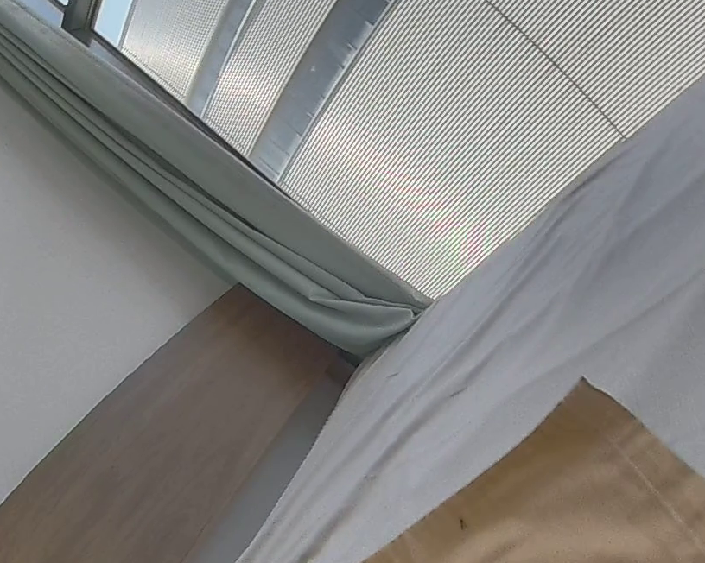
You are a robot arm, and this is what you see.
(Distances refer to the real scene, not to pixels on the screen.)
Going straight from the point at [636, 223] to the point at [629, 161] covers 11.6 inches.
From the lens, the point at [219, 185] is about 49.8 inches away.
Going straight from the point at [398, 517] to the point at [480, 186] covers 35.7 inches.
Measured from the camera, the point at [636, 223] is 17.6 inches away.
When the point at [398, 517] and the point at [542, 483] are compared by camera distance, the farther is the point at [398, 517].
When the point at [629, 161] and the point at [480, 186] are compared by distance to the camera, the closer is the point at [629, 161].
